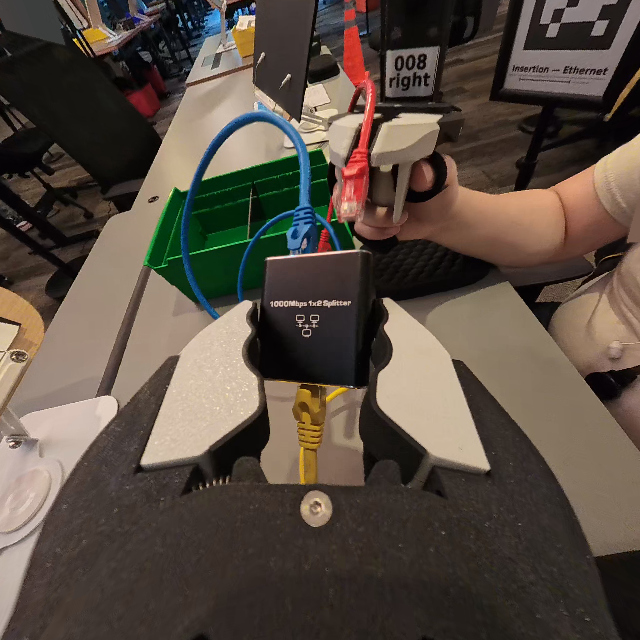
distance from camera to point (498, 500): 5.4 centimetres
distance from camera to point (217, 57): 163.8 centimetres
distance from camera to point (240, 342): 9.6 centimetres
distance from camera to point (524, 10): 52.6 centimetres
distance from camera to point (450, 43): 169.7 centimetres
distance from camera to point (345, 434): 29.6 centimetres
